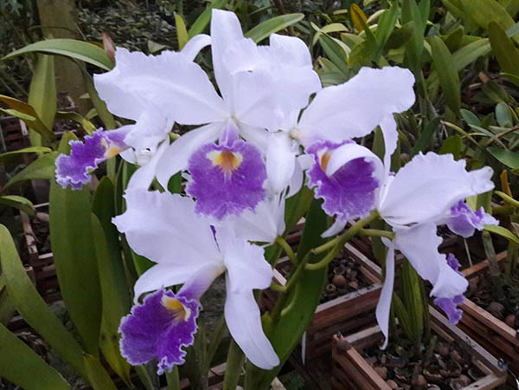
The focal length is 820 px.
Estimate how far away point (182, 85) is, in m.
0.678
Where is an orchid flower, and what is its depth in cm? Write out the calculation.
Pixel: (421, 221)
Endpoints: (387, 341), (440, 155)
Apparent size = √((440 - 387)² + (341 - 155)²) = 193 px
Actual size ≈ 15.6 cm
Depth = focal length × actual size / apparent size = 820 × 15.6 / 193 = 66.3 cm
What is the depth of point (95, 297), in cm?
84.2
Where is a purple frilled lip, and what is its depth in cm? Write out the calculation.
Pixel: (227, 176)
Endpoints: (211, 215), (237, 131)
Apparent size = √((237 - 211)² + (215 - 131)²) = 88 px
Actual size ≈ 7.2 cm
Depth = focal length × actual size / apparent size = 820 × 7.2 / 88 = 67.1 cm
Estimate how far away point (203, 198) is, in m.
0.658
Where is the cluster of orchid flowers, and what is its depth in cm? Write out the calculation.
Pixel: (260, 179)
Endpoints: (56, 179), (489, 179)
Apparent size = 489 - 56 = 433 px
Actual size ≈ 35.8 cm
Depth = focal length × actual size / apparent size = 820 × 35.8 / 433 = 67.8 cm
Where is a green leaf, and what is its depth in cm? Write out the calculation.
Pixel: (75, 258)
Endpoints: (65, 133), (94, 355)
Apparent size = √((94 - 65)² + (355 - 133)²) = 224 px
Actual size ≈ 22.7 cm
Depth = focal length × actual size / apparent size = 820 × 22.7 / 224 = 83.1 cm
